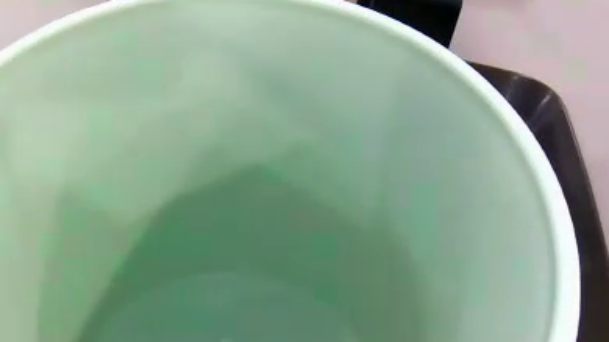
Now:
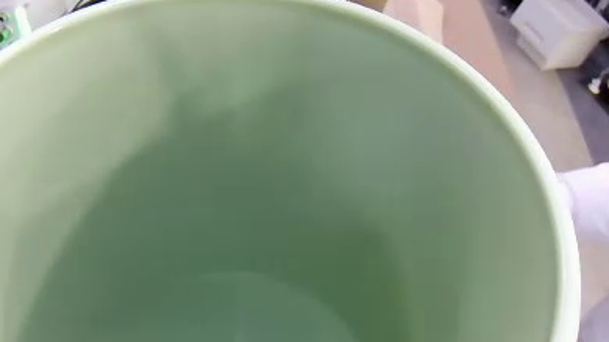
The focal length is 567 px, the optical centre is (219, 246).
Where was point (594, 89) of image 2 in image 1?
out of view
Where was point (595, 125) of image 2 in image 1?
out of view
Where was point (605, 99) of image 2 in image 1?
out of view
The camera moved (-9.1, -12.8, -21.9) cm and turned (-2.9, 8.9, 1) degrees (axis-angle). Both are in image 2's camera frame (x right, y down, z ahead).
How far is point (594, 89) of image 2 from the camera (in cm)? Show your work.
In image 1: out of view, so can't triangulate
Depth by eye ≈ 225.1 cm
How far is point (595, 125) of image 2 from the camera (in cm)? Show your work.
In image 1: out of view, so can't triangulate
Depth by eye ≈ 212.9 cm
